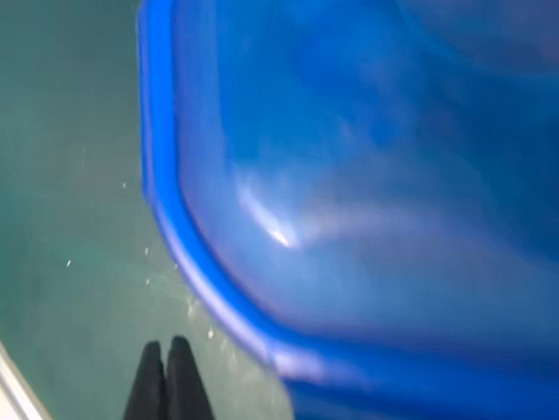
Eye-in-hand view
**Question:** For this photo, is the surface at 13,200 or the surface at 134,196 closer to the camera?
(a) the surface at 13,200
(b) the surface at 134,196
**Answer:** b

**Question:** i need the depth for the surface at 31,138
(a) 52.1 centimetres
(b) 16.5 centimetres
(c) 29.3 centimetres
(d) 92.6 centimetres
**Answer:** c

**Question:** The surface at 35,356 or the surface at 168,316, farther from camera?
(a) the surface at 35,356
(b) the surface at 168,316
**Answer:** a

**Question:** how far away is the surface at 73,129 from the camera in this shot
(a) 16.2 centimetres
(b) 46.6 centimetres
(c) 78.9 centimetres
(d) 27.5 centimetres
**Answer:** d

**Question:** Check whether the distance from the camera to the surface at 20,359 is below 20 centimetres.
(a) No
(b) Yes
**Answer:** a

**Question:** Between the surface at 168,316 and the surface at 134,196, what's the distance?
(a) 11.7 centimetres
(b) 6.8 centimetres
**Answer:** b

